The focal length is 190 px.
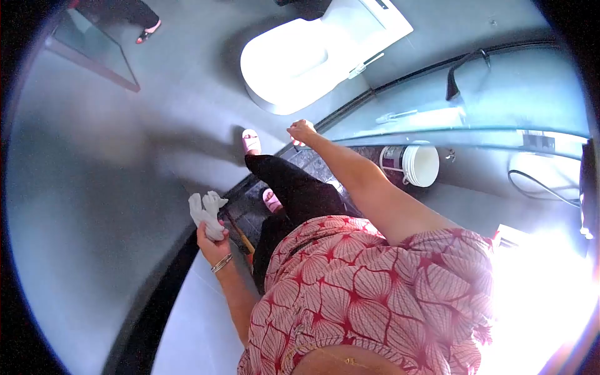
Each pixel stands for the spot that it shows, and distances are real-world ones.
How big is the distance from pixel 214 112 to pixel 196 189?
0.47 m

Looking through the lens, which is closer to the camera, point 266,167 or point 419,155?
point 266,167

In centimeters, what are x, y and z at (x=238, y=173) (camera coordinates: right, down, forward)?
(-38.6, -8.8, 115.3)

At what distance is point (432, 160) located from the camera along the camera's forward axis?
1026 mm

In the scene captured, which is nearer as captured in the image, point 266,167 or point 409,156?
point 266,167

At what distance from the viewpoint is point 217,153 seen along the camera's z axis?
3.523ft

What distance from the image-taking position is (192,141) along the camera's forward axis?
3.226 ft

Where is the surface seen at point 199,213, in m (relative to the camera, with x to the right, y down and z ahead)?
(-0.256, 0.065, 0.436)

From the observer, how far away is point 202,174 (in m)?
1.04

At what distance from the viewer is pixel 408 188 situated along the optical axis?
123.1 cm

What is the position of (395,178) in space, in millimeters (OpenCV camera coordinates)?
(670, -62, 1244)

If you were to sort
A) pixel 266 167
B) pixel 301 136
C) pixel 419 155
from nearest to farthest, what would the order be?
1. pixel 301 136
2. pixel 266 167
3. pixel 419 155

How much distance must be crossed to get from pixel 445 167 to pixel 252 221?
1.29 metres

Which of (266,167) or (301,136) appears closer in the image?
(301,136)

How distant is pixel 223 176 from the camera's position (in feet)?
3.64

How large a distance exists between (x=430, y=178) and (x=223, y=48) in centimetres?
156.6

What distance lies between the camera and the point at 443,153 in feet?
3.26

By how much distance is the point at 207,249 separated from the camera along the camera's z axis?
39.1 cm

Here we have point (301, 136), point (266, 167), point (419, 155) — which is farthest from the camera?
point (419, 155)

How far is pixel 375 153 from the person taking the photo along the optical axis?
1397 mm

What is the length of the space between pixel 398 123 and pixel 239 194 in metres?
1.11

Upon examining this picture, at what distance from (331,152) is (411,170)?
883 millimetres

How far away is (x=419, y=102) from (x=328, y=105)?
2.024 feet
